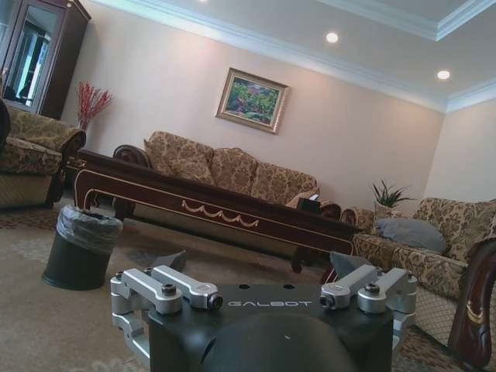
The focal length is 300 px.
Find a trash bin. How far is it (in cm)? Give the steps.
Position in the image: (87, 235)
Edges: (71, 289), (92, 214)
Span in the image = sqrt((92 - 71)^2 + (289 - 214)^2) = 78 px
Actual span ≈ 28.8 cm
Depth = focal length * actual span / span in the image = 300 * 28.8 / 78 = 110.8 cm
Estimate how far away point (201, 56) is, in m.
3.810
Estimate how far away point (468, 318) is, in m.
1.404
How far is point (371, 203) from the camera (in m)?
3.978
